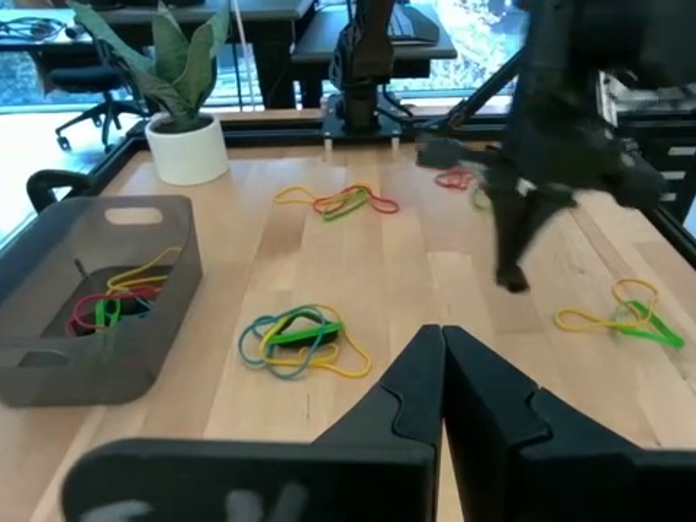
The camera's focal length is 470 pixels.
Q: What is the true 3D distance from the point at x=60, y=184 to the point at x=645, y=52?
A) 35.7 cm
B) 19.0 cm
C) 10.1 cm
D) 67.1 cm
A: D) 67.1 cm
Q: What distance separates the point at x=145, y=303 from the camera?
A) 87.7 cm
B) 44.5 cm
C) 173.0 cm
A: B) 44.5 cm
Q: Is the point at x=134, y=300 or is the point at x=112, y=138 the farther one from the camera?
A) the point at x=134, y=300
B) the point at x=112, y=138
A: B) the point at x=112, y=138
